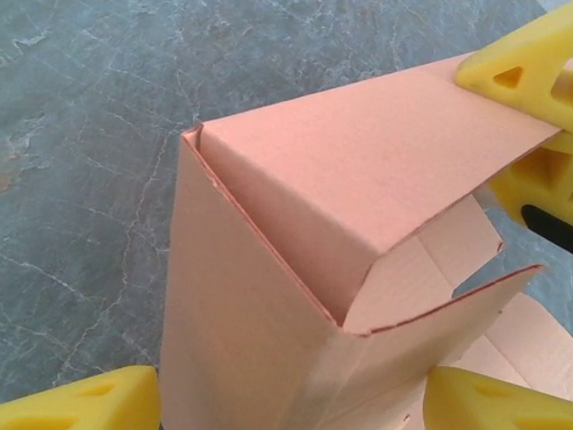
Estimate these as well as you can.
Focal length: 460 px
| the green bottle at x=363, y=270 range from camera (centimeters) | no green bottle in view |
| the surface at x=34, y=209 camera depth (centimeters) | 14.9 |
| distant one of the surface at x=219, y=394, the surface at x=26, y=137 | surface at x=26, y=137 |
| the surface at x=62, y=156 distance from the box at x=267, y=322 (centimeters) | 12.7 |
